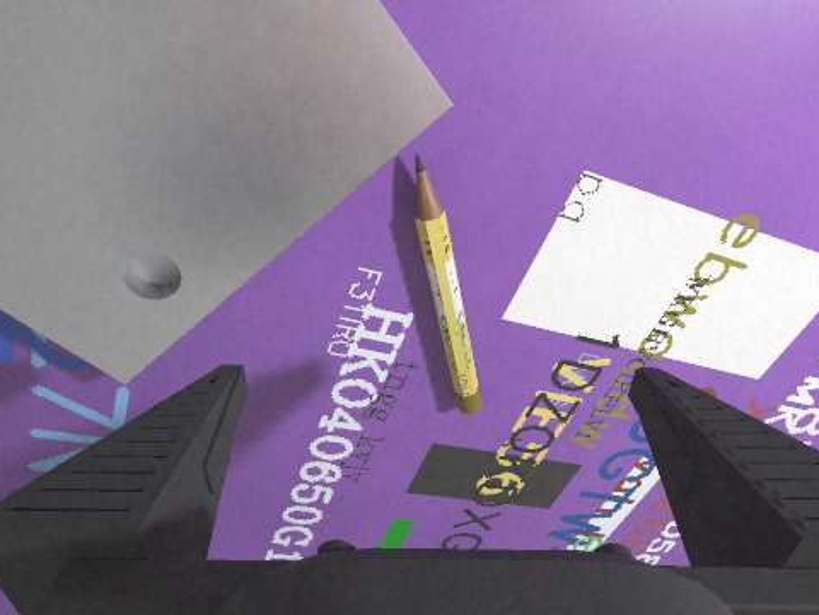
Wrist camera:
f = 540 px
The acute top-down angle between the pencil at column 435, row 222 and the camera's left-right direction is 78 degrees.
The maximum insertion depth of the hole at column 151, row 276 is 0.008 m.
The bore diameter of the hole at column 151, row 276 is 0.015 m.
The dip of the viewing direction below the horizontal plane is 55 degrees.
